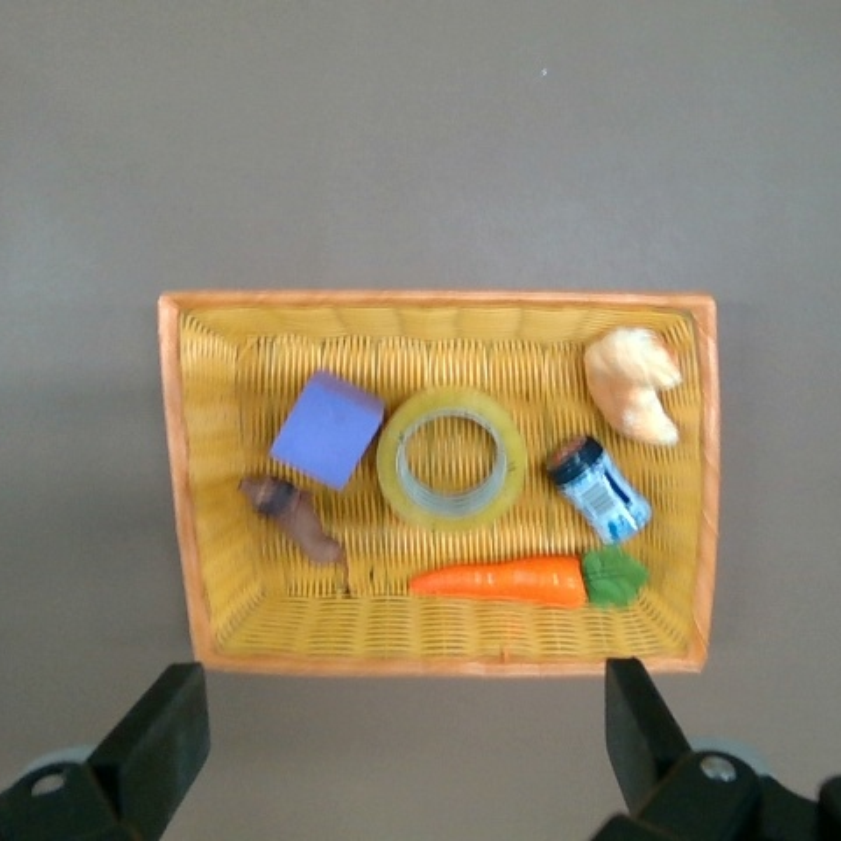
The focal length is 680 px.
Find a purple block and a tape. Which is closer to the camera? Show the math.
Purple block: at (333, 421), depth: about 48.2 cm
Tape: at (477, 507), depth: about 53.1 cm
Depths: 48.2 < 53.1
Closer to the camera: purple block
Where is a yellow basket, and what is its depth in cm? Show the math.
Position in the image: (240, 351)
Edges: (174, 482), (717, 482)
Size in the image = 717 - 174 = 543 px
Physical size: about 39.3 cm
Depth = focal length * physical size / size in the image = 680 * 39.3 / 543 = 49.2 cm
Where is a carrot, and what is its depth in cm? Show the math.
Position in the image: (544, 579)
Edges: (410, 581), (582, 581)
Size in the image = 582 - 410 = 172 px
Physical size: about 13.9 cm
Depth = focal length * physical size / size in the image = 680 * 13.9 / 172 = 55.0 cm
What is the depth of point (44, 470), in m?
0.554
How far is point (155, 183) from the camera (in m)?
0.520
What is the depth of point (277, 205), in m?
0.523
